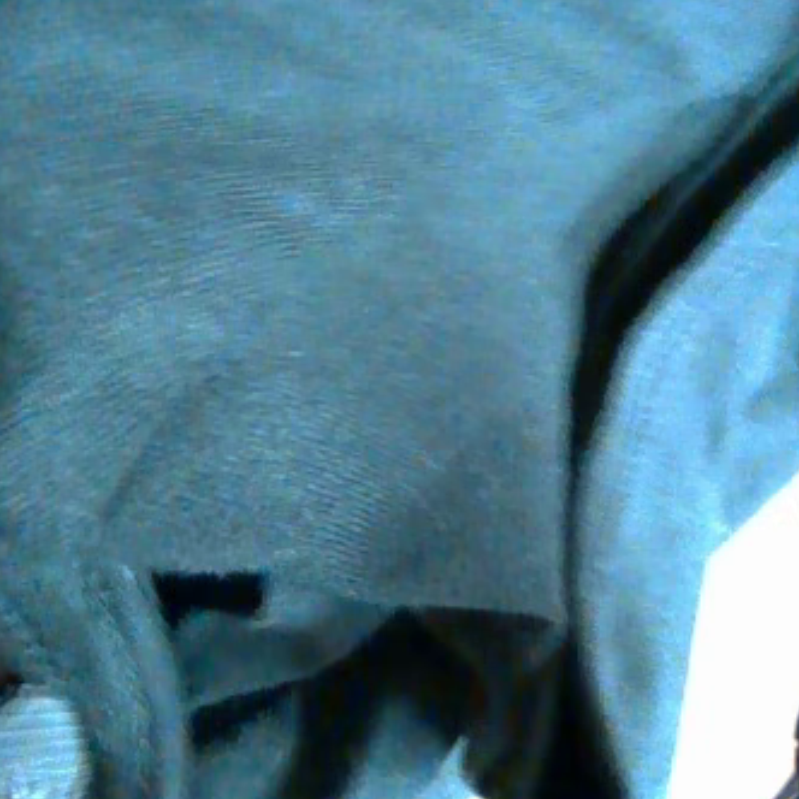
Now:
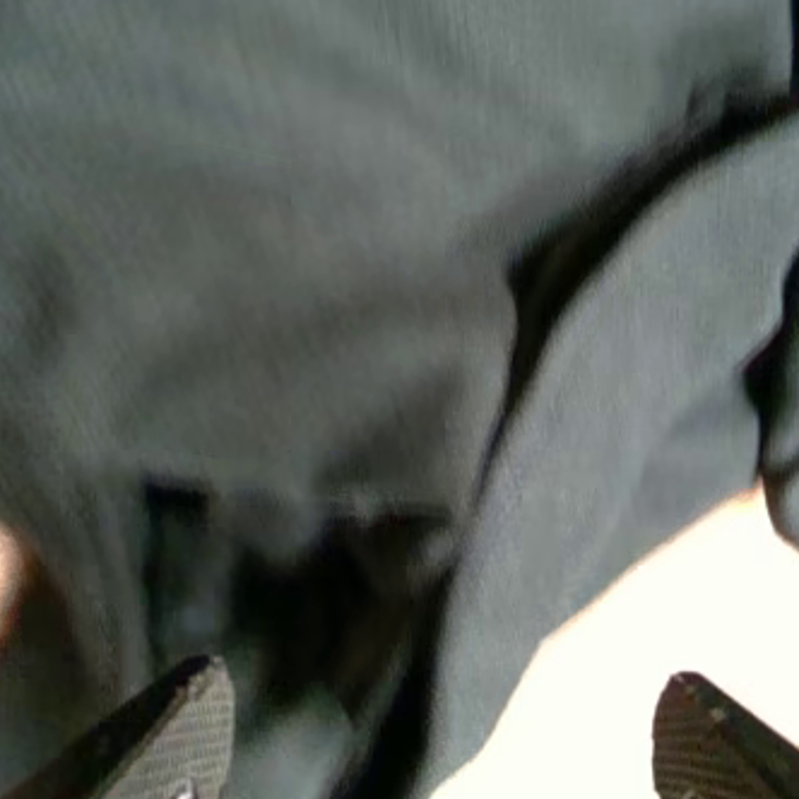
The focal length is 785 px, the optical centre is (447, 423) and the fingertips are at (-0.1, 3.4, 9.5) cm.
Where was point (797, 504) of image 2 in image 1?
out of view
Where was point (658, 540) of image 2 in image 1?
[724, 535]
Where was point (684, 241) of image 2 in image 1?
[788, 208]
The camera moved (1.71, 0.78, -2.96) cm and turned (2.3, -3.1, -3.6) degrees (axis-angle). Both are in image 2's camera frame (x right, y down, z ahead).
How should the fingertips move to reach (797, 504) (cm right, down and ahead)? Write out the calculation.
Match in image 1: out of view, so can't triangulate
Depth by eye ~ 23.2 cm
Right of the camera = (x - centre x) * depth / focal length = (797 - 447) * 23.2 / 785 = 10.3 cm
Down from the camera = (y - centre y) * depth / focal length = (504 - 423) * 23.2 / 785 = 2.4 cm
From the fingertips = (right, down, depth) - fingertips = (10.3, 2.4, 23.2) - (-0.1, 3.4, 9.5) = (10.4, -1.0, 13.7) cm
Would closing now pinch that exact spot? no
